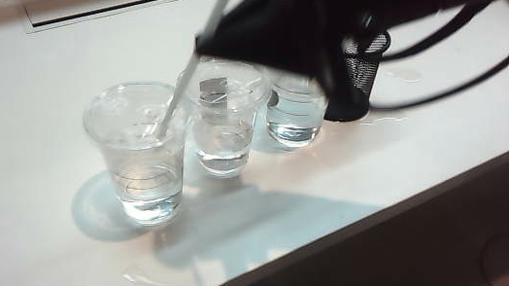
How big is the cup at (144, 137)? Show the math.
Actual size: about 14.1 cm
Opposite edges: (120, 85), (178, 209)
Apparent size = sqrt((178 - 120)^2 + (209 - 85)^2) = 137 px
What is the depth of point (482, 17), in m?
0.759
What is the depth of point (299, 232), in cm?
44.3
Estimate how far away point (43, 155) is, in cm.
52.7
